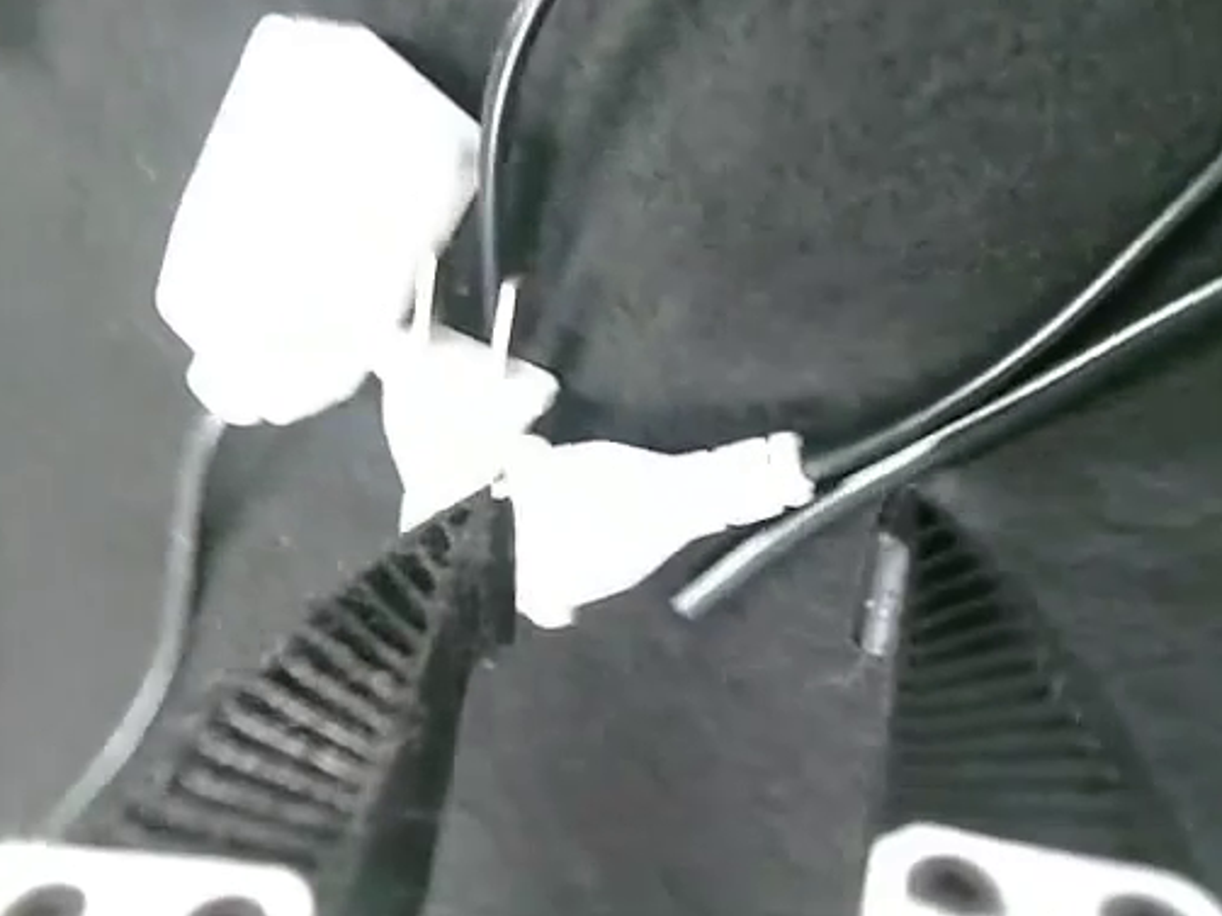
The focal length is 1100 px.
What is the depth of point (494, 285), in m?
0.152
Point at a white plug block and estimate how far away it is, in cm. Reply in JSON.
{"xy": [331, 183], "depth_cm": 14.5}
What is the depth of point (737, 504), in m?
0.144
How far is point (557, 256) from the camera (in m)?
0.152
